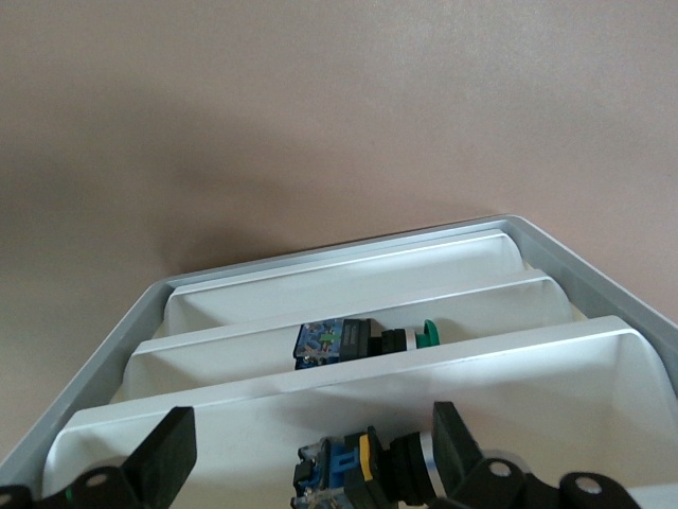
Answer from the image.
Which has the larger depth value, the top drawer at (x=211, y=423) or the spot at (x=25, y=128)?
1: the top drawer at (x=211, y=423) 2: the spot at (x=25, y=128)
2

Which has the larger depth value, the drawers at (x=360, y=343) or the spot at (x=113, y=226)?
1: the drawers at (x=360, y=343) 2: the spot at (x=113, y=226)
2

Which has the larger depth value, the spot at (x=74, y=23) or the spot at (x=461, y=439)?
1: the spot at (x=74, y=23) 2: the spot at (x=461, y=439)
1

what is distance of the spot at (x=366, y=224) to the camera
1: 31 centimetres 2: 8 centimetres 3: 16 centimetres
1

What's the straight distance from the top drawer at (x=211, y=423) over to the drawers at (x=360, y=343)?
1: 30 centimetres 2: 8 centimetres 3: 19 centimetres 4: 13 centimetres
2

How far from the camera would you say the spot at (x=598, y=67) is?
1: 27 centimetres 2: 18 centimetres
1

